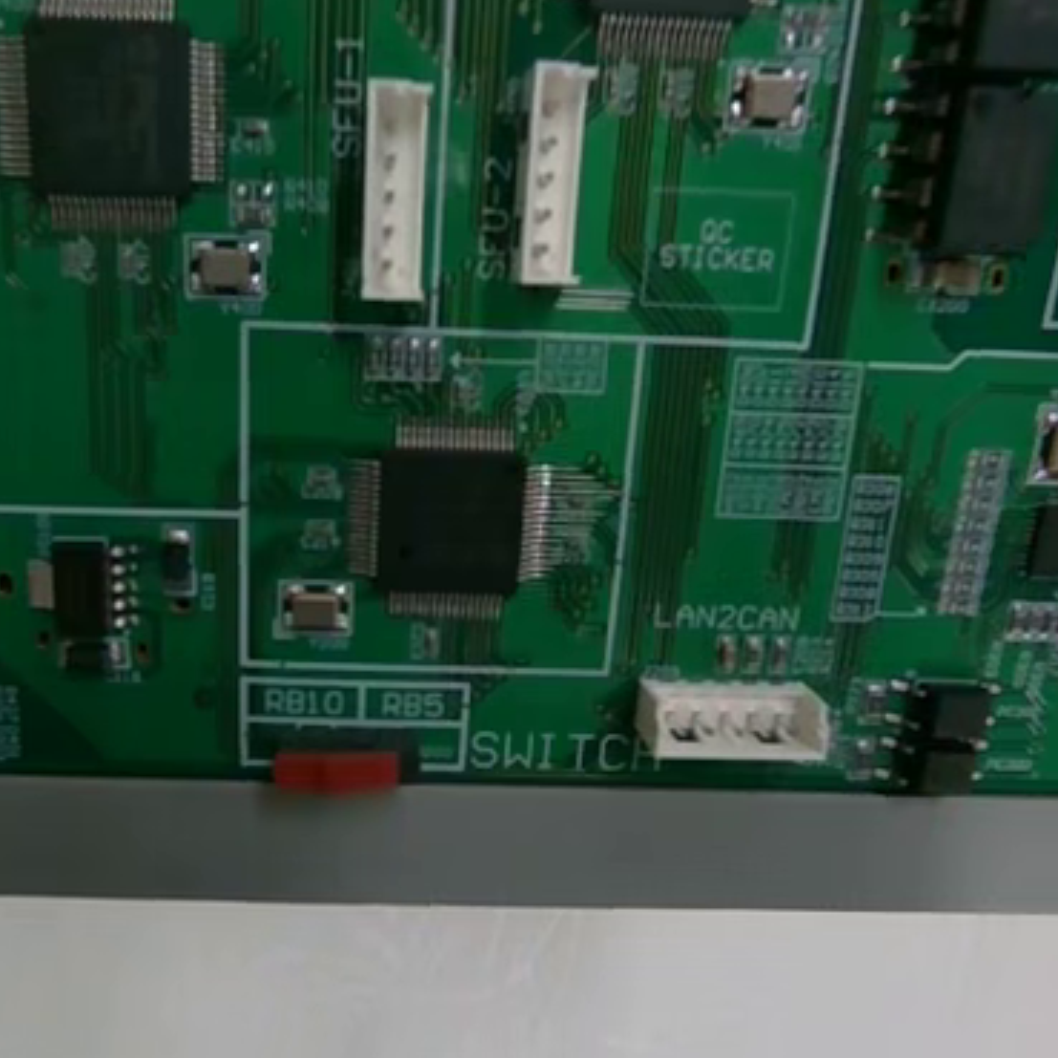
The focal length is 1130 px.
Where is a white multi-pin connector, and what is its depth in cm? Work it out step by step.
Location: (397, 124)
Edge pixels: (390, 300), (400, 82)
Size in the image = sqrt((400 - 390)^2 + (300 - 82)^2) = 218 px
True size: about 1.3 cm
Distance = focal length * true size / size in the image = 1130 * 1.3 / 218 = 6.7 cm
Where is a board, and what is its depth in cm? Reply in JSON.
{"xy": [313, 265], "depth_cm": 7.2}
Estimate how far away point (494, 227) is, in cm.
7.1
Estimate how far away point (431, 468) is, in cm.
7.6
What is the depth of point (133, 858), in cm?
8.6
